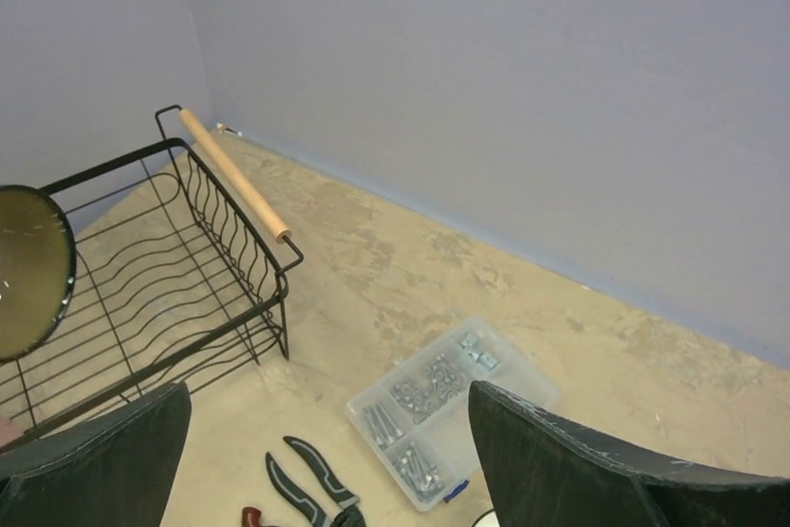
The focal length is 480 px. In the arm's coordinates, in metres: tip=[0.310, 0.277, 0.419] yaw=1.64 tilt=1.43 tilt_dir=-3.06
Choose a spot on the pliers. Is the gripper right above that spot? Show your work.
Pliers: at (291, 491)
Going straight down, the gripper lands: below the image
Error right in the image ~ -0.057 m
Error up in the image ~ 0.075 m
Image right, in the arm's axes = (cos(yaw), sin(yaw)) = (cos(1.64), sin(1.64)) = (-0.069, 0.998)
Image up, in the arm's axes = (-sin(yaw), cos(yaw)) = (-0.998, -0.069)
Move = error right * image right + error up * image up = -0.057 * (-0.069, 0.998) + 0.075 * (-0.998, -0.069) = (-0.071, -0.062) m
New position = tip + move = (0.310, 0.277) + (-0.071, -0.062) = (0.239, 0.215) m
Distance to move = sqrt((-0.071)**2 + (-0.062)**2) = 0.094 m
Lined up (within 0.02 m)? 0.094 >= 0.02, so no
